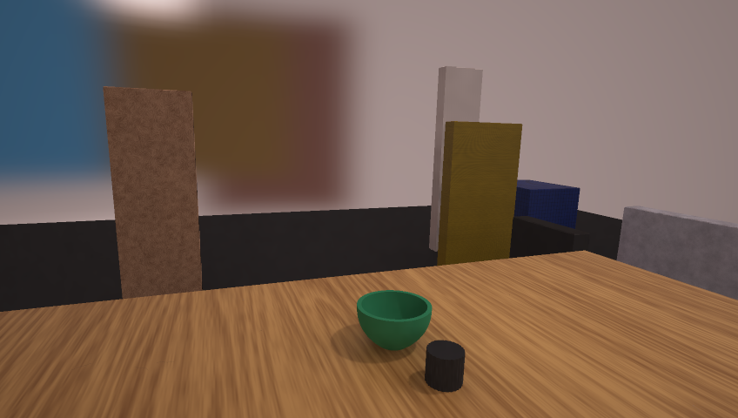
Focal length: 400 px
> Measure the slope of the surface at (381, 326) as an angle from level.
85°.
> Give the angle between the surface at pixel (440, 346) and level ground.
0°.
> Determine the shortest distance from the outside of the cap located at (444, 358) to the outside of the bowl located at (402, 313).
2.4 cm.
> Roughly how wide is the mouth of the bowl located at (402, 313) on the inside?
7.1 cm.
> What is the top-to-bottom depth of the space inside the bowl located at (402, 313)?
3.8 cm.
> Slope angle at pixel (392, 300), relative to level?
82°.
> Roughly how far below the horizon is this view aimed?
11°.
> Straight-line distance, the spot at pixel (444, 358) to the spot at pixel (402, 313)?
11.5 cm.
